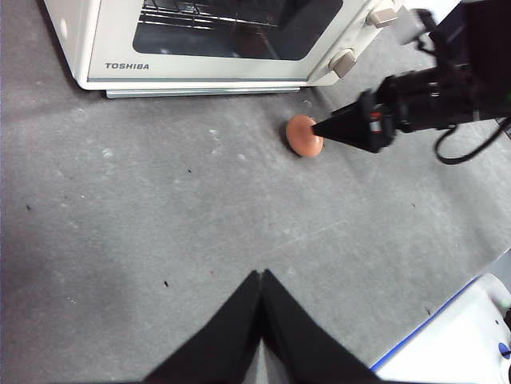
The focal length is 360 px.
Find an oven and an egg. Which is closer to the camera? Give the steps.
Oven: at (120, 68), depth ≈ 33.9 cm
Egg: at (303, 135), depth ≈ 45.9 cm
Compare the depths: 33.9 < 45.9
Closer: oven
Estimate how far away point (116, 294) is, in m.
0.288
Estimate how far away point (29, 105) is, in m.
0.334
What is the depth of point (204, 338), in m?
0.081
